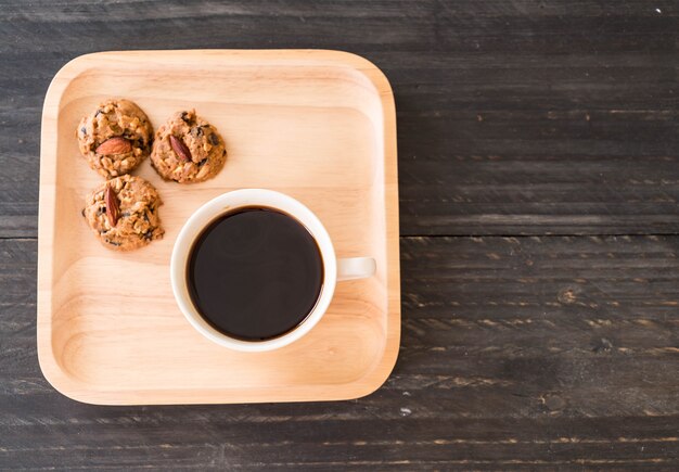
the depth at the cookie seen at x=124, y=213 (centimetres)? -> 60.3 cm
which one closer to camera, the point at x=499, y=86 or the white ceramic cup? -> the white ceramic cup
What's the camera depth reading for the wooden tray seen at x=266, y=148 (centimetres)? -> 62.5 cm
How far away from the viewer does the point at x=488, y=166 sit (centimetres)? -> 67.1 cm
